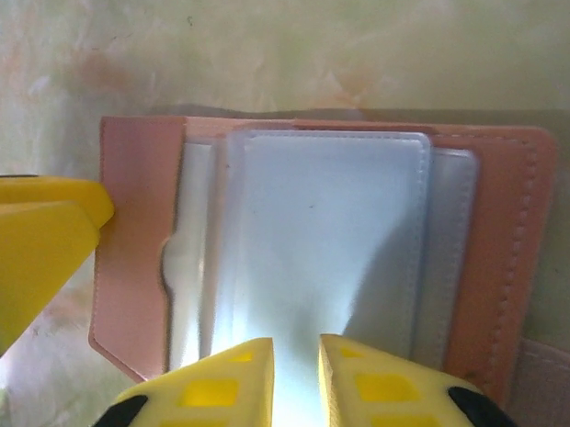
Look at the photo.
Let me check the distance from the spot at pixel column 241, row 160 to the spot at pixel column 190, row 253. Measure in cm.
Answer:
About 4 centimetres.
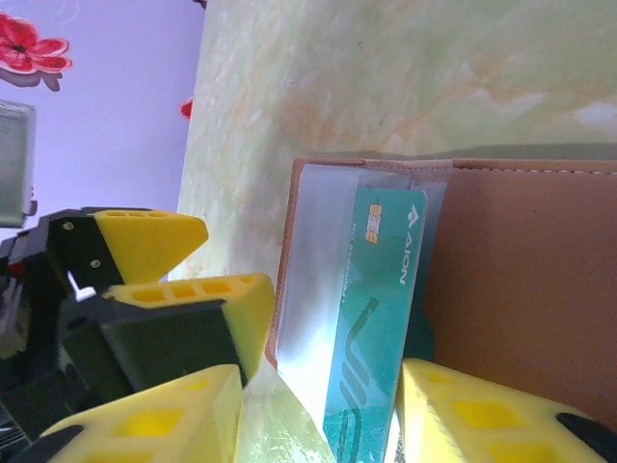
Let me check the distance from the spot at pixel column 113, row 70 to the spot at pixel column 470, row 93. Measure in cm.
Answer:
About 60 centimetres.
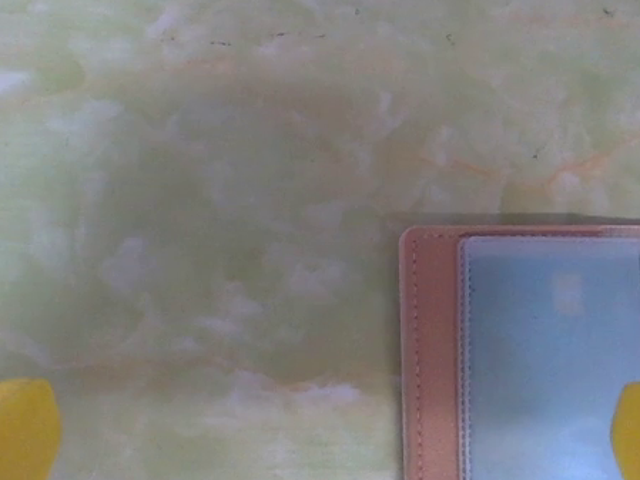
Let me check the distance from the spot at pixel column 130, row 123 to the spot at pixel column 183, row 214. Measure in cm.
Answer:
About 3 centimetres.
